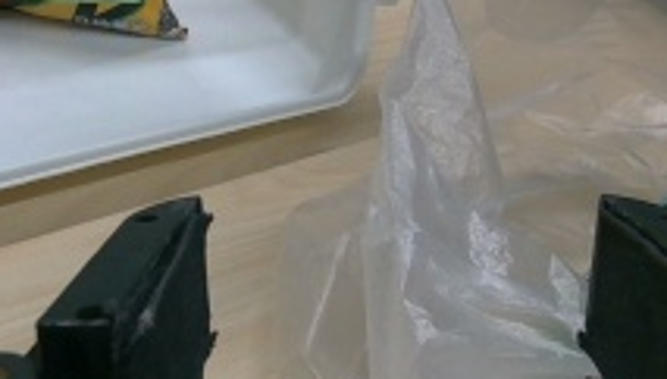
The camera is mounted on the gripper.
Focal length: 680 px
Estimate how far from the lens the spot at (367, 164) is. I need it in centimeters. roughly 31.8 centimeters
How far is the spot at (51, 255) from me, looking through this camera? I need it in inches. roughly 9.3 inches
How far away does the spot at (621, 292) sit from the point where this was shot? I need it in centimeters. roughly 9.1 centimeters
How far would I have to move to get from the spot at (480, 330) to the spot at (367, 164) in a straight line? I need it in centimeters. roughly 18.9 centimeters
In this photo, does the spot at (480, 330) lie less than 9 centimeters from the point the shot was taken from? no
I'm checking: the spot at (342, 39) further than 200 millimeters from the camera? yes
